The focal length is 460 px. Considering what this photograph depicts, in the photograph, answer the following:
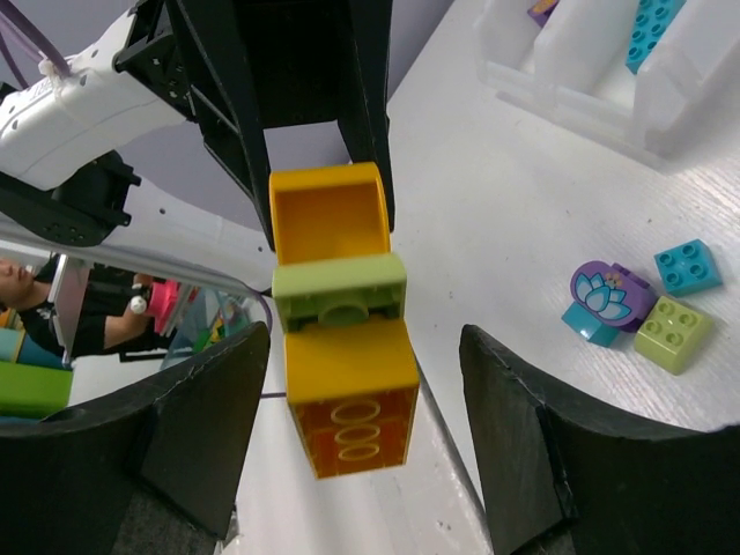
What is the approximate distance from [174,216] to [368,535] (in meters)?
0.436

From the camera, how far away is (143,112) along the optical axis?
0.311 meters

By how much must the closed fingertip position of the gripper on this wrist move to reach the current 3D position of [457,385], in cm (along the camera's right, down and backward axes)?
(9.0, 10.1, -34.1)

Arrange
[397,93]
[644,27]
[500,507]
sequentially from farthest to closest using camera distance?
[397,93] > [644,27] > [500,507]

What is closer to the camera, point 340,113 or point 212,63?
point 212,63

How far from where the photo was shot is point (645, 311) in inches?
13.23

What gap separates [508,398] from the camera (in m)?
0.090

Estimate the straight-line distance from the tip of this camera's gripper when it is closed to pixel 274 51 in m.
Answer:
0.113

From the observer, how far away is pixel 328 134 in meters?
0.819

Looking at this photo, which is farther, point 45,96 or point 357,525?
point 357,525

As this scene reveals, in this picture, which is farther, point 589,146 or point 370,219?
point 589,146

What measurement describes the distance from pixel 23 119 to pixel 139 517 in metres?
0.367

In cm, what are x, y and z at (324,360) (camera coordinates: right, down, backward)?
(-1.4, 2.1, -11.5)

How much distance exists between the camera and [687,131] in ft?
1.196

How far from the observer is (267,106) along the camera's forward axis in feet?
0.620

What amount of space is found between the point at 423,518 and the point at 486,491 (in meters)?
0.419

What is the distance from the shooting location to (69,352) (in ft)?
2.876

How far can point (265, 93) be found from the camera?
0.604 ft

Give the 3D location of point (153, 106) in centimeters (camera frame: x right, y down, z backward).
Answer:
(-15.3, -11.5, -30.6)

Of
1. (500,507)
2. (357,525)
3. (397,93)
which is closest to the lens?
(500,507)

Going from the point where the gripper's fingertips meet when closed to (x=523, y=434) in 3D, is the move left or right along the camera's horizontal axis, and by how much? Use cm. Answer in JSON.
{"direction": "right", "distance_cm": 3.1}

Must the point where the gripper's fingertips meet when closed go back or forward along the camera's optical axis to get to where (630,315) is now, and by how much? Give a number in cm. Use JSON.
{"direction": "forward", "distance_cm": 18.6}

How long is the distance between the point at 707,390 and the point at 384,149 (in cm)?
30.3

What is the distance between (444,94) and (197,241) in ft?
1.293

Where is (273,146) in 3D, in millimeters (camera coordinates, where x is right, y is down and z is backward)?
(-187, -230, -806)

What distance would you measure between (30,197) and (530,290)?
0.455 m

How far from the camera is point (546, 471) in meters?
0.070
